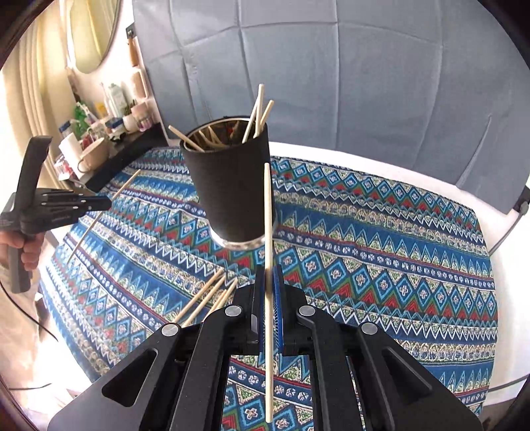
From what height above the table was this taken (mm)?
253
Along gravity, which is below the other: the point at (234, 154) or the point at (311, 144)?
point at (311, 144)
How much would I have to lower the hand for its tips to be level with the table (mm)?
132
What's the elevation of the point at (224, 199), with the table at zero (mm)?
94
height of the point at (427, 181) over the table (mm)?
0
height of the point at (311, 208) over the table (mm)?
0
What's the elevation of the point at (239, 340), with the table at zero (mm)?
175
